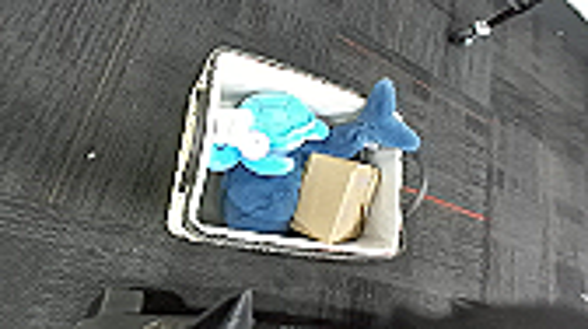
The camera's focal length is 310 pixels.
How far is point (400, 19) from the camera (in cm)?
93.6
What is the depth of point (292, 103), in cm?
54.7
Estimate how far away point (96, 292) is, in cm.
50.3
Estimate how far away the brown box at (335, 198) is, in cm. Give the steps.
Real span ≈ 13.5 cm
Edge pixels: (326, 239), (346, 157)
Span in pixels = √((346 - 326)² + (239 - 157)²) = 84 px
Distance from the camera = focal length × real span / span in pixels = 310 × 13.5 / 84 = 49.8 cm
